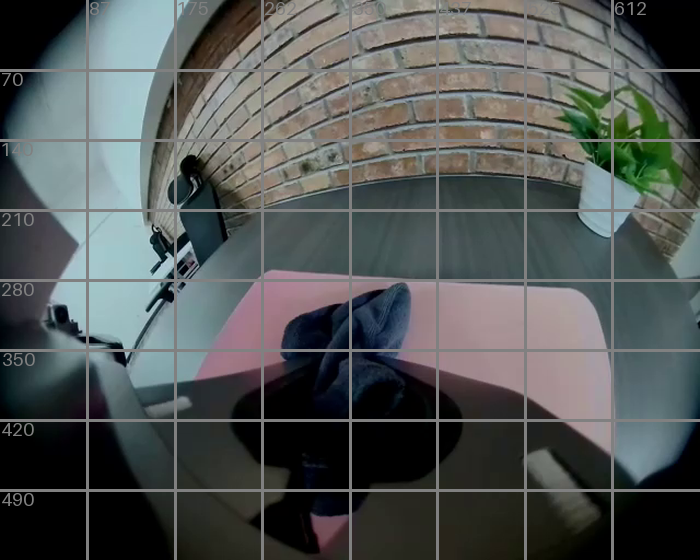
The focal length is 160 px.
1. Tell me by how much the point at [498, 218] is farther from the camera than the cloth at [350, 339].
0.08 metres farther.
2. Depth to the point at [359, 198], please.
It's 0.35 metres away.
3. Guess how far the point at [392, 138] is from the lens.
It's roughly 0.30 metres from the lens.
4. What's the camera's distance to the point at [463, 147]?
That's 0.26 metres.
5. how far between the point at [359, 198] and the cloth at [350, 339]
About 0.33 metres, straight-line.
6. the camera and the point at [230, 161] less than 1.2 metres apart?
yes
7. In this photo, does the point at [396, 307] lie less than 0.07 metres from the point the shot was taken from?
no
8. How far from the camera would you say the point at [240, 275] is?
Looks like 0.30 metres.
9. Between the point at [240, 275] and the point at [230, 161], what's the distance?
Just about 0.53 metres.
